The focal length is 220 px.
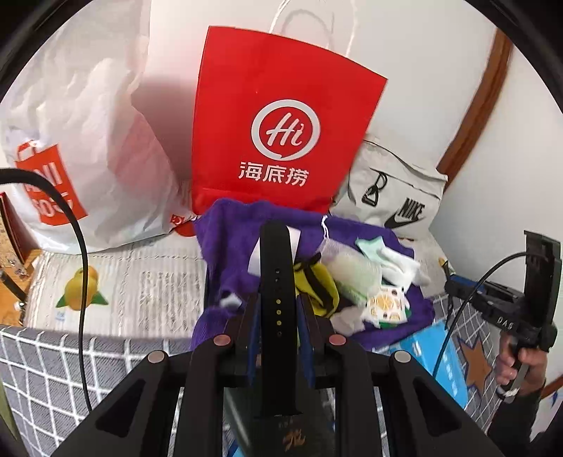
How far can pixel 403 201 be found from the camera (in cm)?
36.4

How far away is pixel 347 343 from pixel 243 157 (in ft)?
0.811

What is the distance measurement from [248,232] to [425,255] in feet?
1.405

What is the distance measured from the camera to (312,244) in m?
0.341

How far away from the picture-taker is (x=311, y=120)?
0.754ft

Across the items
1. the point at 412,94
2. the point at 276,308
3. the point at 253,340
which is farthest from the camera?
the point at 412,94

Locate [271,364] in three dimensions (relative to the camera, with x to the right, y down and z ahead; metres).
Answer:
(-0.003, 0.063, 0.102)

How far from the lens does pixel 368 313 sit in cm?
25.5

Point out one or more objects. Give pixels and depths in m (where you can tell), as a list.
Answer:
- red paper bag [282,141]: 0.248 m
- white plastic shopping bag [81,158]
- long black watch strap [276,281]: 0.125 m
- small printed packet [387,306]: 0.272 m

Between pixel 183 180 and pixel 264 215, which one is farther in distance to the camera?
pixel 183 180

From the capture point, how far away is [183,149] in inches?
13.31

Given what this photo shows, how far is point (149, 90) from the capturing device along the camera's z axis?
0.764 ft

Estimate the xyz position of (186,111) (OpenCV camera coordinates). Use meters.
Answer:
(-0.152, -0.220, 0.287)

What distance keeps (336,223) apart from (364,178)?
98 millimetres

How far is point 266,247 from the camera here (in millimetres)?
138

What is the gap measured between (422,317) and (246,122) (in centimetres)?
36.8

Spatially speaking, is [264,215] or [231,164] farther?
[264,215]

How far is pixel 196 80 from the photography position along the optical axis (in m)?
0.251
